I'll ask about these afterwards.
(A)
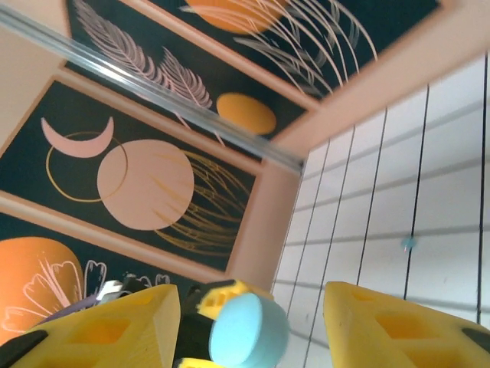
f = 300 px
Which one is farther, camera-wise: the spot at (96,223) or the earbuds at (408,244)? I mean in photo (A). the spot at (96,223)
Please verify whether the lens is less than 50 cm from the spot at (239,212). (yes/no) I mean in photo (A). no
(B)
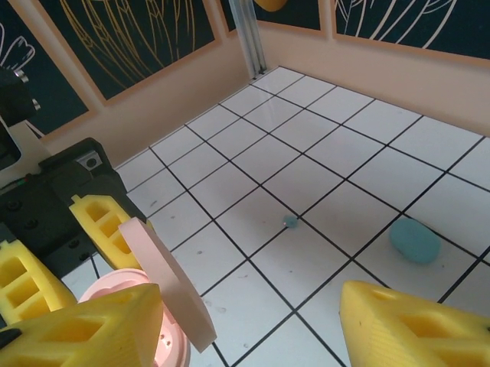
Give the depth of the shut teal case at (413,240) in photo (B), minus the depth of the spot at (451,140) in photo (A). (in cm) -11.7 cm
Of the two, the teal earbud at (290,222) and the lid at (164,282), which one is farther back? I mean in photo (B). the teal earbud
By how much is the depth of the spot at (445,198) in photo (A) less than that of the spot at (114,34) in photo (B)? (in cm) 18.5 cm
